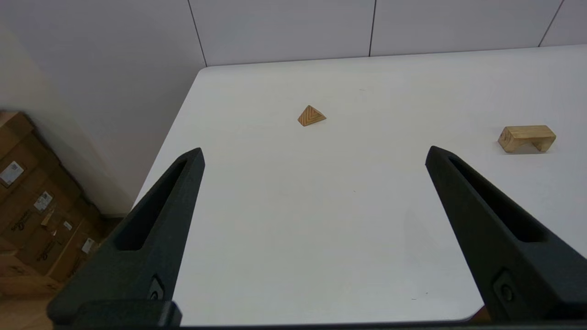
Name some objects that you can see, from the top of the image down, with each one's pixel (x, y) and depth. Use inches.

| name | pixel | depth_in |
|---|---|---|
| small wooden pyramid | [310, 115] | 20.6 |
| brown cardboard box | [14, 126] | 33.9 |
| wooden bridge block | [541, 137] | 16.9 |
| brown cardboard box | [21, 161] | 34.8 |
| brown cardboard box | [57, 195] | 40.1 |
| brown cardboard box | [13, 206] | 33.9 |
| brown cardboard box | [24, 285] | 39.7 |

